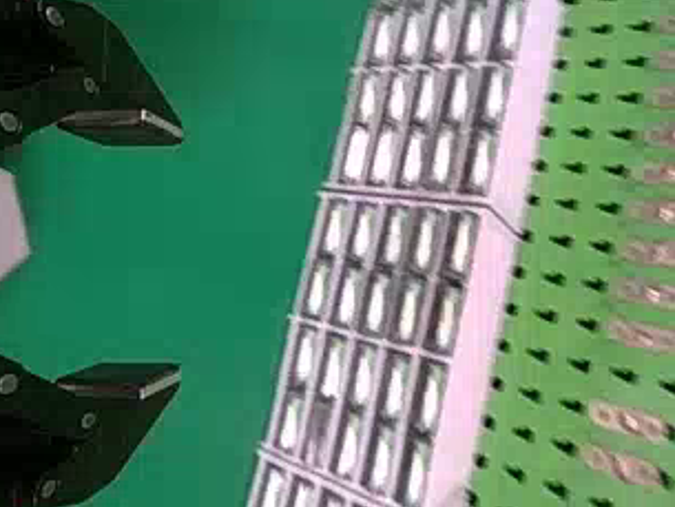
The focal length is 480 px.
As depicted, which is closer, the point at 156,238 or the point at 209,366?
the point at 156,238

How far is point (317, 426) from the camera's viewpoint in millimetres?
557

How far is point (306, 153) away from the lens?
59.1 cm

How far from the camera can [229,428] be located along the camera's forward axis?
0.56 meters

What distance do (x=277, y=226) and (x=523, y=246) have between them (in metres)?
0.32

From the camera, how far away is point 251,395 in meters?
0.57

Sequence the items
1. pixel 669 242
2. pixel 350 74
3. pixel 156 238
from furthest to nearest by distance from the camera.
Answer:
pixel 350 74 → pixel 669 242 → pixel 156 238

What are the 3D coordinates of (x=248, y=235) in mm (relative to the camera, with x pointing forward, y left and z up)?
(537, 95, 20)

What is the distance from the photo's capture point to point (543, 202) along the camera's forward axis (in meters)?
0.61

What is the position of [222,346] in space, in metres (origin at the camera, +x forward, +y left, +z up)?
(0.535, 0.123, -0.101)

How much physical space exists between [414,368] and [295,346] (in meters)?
0.16

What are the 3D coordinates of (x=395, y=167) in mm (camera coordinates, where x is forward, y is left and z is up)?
(571, -70, 104)

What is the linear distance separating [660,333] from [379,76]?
46.1 cm

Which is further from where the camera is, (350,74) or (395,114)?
(350,74)

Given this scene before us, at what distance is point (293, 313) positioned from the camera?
608 millimetres

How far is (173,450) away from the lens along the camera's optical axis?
20.62 inches

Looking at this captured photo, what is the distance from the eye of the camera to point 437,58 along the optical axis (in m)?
0.57

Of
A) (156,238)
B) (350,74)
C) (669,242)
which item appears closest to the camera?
(156,238)

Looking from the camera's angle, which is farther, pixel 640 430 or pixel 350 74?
pixel 350 74

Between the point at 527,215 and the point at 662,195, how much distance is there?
0.530 feet

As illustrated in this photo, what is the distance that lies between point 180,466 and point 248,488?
0.10 meters

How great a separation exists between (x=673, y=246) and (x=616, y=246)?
0.06m

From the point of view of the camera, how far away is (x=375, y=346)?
21.19 inches
